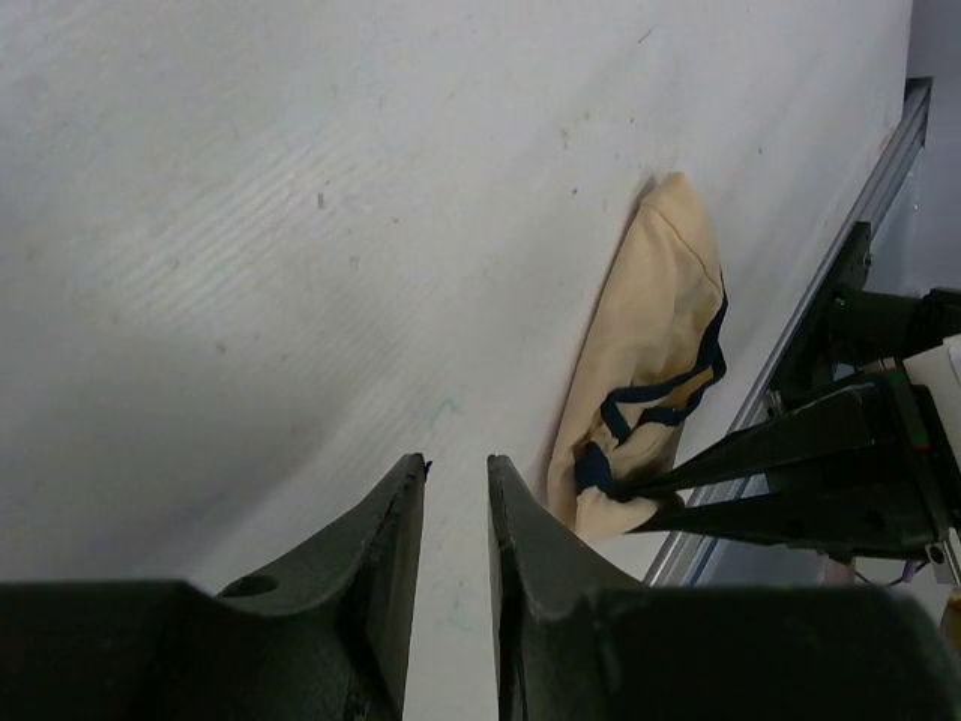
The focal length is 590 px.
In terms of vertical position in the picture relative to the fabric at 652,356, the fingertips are further down.
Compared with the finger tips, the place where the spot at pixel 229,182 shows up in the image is higher.
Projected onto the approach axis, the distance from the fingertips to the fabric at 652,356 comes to 10 centimeters.
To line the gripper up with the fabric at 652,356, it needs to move 8 centimeters right.
